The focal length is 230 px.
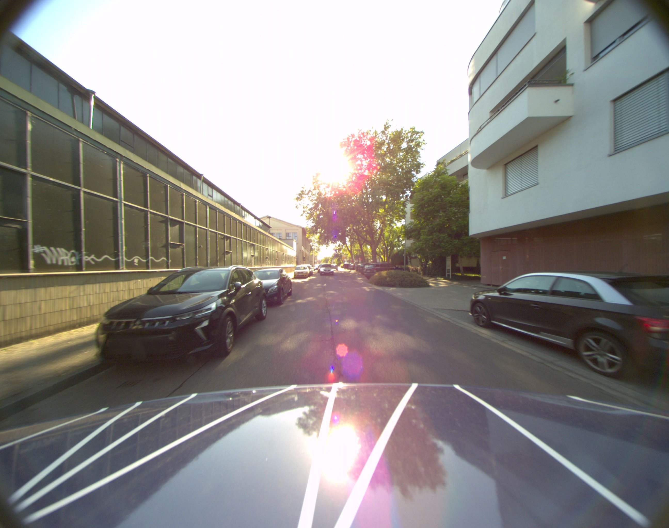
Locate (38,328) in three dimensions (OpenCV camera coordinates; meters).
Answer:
(-5.72, 1.19, 4.52)

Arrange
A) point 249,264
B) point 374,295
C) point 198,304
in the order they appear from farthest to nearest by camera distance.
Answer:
point 249,264 → point 374,295 → point 198,304

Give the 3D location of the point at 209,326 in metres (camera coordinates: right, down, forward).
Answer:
(-1.91, 0.91, 3.56)

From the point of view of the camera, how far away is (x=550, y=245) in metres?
10.2

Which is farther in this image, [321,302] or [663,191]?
[321,302]

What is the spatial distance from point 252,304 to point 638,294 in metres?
6.72

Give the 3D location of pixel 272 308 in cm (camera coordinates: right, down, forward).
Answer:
(-246, 163, 909)

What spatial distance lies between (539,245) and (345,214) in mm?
20978

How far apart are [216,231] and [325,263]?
21.9m

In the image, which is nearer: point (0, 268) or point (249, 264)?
point (0, 268)

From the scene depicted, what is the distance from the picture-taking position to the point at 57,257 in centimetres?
495

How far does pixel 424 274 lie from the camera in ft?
81.4

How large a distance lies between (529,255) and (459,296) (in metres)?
3.88

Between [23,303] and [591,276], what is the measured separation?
15655 millimetres

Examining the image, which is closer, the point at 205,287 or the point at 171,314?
the point at 171,314

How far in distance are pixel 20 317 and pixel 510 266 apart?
56.6ft

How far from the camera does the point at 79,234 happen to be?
543 cm

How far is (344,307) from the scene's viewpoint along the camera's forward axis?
912 centimetres

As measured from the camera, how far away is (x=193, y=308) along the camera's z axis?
3.76 meters

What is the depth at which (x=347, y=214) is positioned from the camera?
29833 mm

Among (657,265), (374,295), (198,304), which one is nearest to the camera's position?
(198,304)

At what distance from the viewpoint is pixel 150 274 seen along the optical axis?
24.9 ft

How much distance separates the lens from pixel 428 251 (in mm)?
18731
